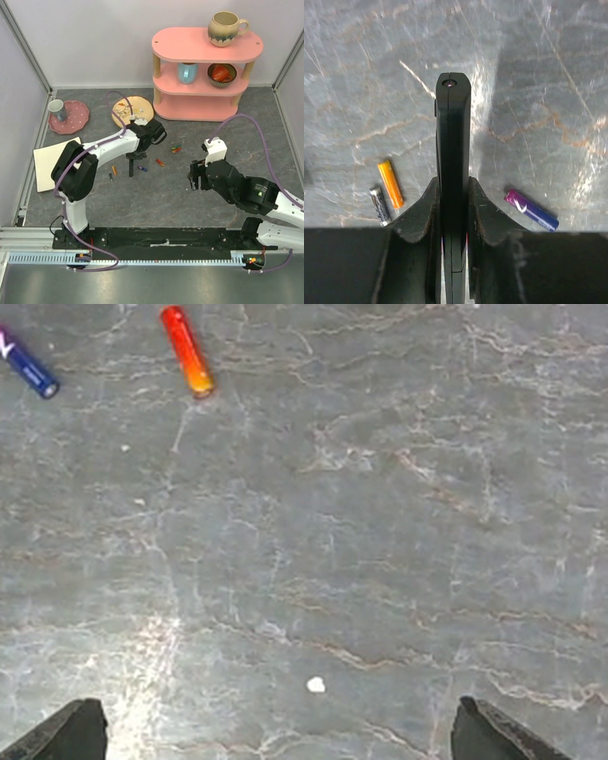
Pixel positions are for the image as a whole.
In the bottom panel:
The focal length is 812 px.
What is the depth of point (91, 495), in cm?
36.1
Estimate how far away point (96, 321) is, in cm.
37.2
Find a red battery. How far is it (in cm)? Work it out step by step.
Location: (187, 350)
Endpoints: (169, 306), (207, 397)
Size in the image = √((207 - 169)² + (397 - 306)²) = 99 px
Physical size ≈ 4.5 cm
Depth = focal length × physical size / size in the image = 812 × 4.5 / 99 = 36.9 cm
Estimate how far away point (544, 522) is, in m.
0.335
